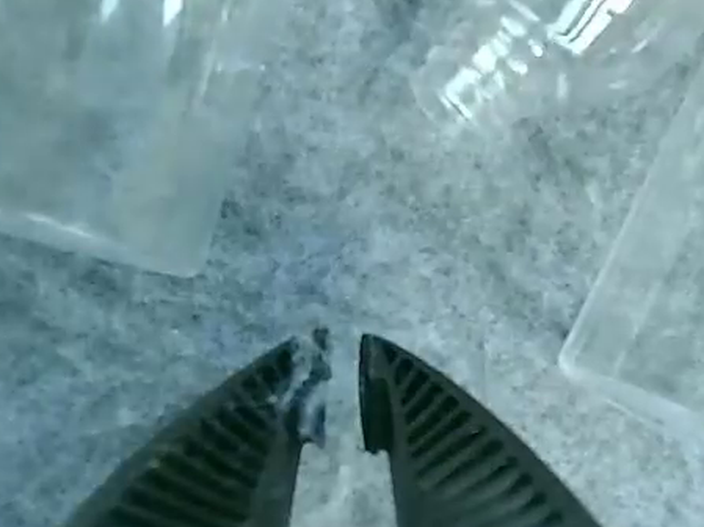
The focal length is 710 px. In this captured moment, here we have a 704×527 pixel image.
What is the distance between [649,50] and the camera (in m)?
0.14

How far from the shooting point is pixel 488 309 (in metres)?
0.14

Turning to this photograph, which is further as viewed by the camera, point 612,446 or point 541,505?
point 612,446

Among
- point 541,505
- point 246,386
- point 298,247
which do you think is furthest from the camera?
point 298,247

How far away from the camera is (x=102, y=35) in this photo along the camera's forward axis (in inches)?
5.10

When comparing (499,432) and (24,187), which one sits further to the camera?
(24,187)

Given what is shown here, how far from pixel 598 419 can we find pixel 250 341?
0.07 meters

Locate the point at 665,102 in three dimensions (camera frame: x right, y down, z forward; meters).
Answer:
(0.064, -0.033, 0.141)

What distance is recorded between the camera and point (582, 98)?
139mm

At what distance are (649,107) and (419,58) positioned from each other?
0.160 ft

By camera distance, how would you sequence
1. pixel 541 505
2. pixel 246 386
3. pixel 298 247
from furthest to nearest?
1. pixel 298 247
2. pixel 246 386
3. pixel 541 505

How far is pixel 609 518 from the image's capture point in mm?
138

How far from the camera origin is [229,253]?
13.1 centimetres

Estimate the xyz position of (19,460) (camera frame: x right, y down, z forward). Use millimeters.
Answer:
(-56, 33, 127)

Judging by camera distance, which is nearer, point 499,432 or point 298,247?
point 499,432

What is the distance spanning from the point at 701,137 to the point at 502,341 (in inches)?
2.35

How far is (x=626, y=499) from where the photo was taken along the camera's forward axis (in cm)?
13.8

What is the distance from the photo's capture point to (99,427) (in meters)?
0.13

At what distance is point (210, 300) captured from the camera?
0.429ft

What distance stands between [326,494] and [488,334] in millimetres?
42

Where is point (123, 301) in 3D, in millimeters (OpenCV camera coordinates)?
(-40, 7, 129)

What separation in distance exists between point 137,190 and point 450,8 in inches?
2.72

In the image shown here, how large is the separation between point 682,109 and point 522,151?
0.04m
